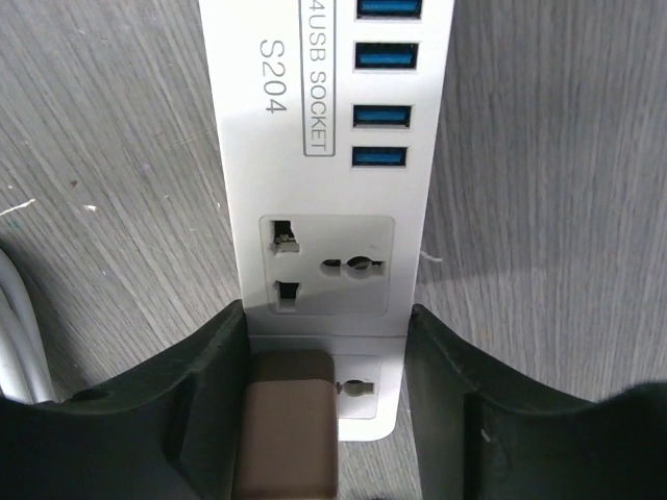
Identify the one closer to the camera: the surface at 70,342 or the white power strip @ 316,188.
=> The white power strip @ 316,188.
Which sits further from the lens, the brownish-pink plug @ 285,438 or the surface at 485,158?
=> The surface at 485,158.
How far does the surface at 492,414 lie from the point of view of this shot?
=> 2.4 inches.
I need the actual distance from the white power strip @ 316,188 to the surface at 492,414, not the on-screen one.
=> 2.5 inches.
